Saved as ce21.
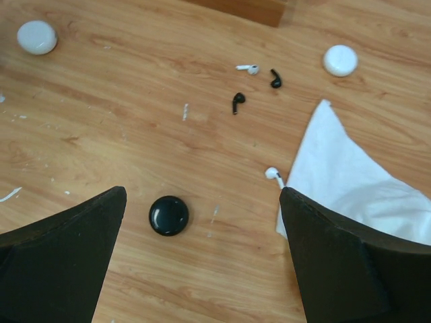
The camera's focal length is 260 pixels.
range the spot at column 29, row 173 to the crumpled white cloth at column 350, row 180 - 426 mm.
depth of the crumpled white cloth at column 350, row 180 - 356 mm.
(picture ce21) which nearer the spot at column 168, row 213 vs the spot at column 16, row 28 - The spot at column 168, row 213.
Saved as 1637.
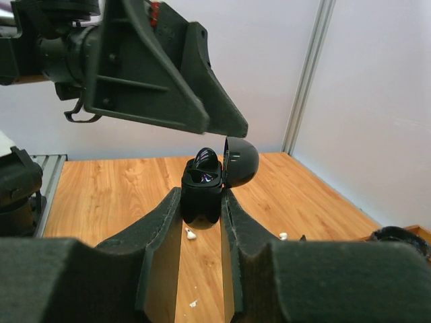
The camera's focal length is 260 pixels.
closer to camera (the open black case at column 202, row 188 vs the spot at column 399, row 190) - The open black case at column 202, row 188.
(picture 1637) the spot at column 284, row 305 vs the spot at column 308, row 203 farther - The spot at column 308, row 203.
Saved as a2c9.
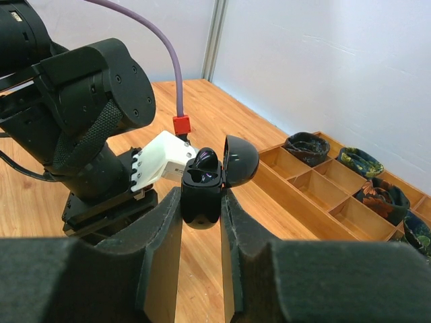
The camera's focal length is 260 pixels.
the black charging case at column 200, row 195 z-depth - 123 mm.
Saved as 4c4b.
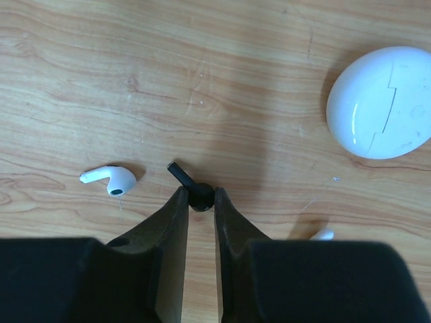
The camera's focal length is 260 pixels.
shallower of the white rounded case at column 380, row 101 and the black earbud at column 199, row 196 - The white rounded case.
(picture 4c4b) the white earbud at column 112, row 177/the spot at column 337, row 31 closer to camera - The spot at column 337, row 31.
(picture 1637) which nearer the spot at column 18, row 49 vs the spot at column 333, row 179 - The spot at column 18, row 49.
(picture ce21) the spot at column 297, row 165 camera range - 352 mm.
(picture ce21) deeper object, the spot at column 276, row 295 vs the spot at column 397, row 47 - The spot at column 397, row 47.
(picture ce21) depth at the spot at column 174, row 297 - 310 mm.
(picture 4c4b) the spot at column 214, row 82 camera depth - 127 mm.
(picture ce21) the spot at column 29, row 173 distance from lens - 335 mm.
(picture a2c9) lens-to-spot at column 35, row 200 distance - 380 mm.
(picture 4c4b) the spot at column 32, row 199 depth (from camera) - 159 mm.
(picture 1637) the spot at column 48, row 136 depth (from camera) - 693 mm.
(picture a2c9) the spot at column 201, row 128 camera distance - 648 mm.
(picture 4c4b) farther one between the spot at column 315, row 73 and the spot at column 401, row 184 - The spot at column 401, row 184.
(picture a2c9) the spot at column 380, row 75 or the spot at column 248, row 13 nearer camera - The spot at column 380, row 75.
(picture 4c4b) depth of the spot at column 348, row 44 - 118 mm.
